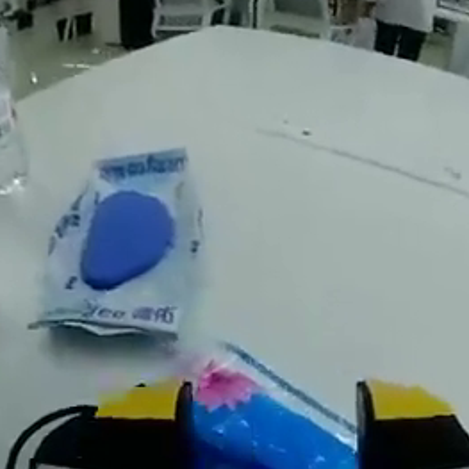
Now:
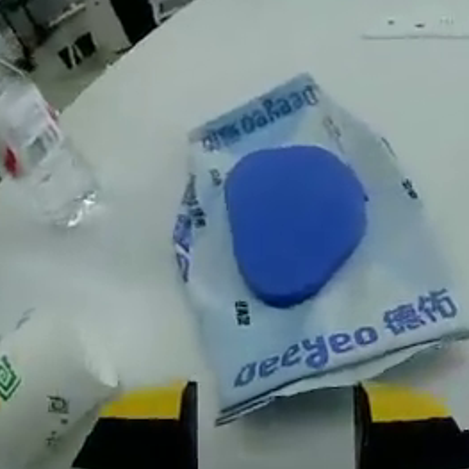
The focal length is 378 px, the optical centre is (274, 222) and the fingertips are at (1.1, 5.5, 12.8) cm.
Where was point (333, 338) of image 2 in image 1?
[102, 309]
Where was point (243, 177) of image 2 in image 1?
[111, 204]
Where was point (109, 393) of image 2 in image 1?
out of view
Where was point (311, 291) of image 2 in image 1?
[110, 284]
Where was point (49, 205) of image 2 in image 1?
out of view
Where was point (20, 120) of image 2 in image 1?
out of view
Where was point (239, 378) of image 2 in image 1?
[50, 312]
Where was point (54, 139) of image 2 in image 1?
[8, 130]
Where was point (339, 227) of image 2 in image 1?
[144, 254]
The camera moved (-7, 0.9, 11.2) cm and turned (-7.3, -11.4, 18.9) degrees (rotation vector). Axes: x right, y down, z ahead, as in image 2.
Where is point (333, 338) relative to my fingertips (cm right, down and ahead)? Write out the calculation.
Same point in image 1: (102, 309)
Lens distortion: too large to triangulate
Estimated depth ≈ 13.9 cm
Right of the camera = (x − centre x) × depth / focal length = (333 − 274) × 13.9 / 378 = 2.2 cm
Down from the camera = (y − centre y) × depth / focal length = (338 − 222) × 13.9 / 378 = 4.3 cm
Offset = (right, down, depth) − fingertips = (2.2, 4.3, 13.9) − (1.1, 5.5, 12.8) = (1.1, -1.2, 1.1) cm
If I closed now, would that point be between the fingertips? maybe
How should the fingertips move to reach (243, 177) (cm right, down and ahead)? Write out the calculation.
Same point in image 1: (111, 204)
Lens distortion: too large to triangulate
Estimated depth ≈ 23.0 cm
Right of the camera = (x − centre x) × depth / focal length = (243 − 274) × 23.0 / 378 = -1.9 cm
Down from the camera = (y − centre y) × depth / focal length = (177 − 222) × 23.0 / 378 = -2.7 cm
Offset = (right, down, depth) − fingertips = (-1.9, -2.7, 23.0) − (1.1, 5.5, 12.8) = (-3.0, -8.2, 10.2) cm
If I closed now, would that point be between the fingertips? no
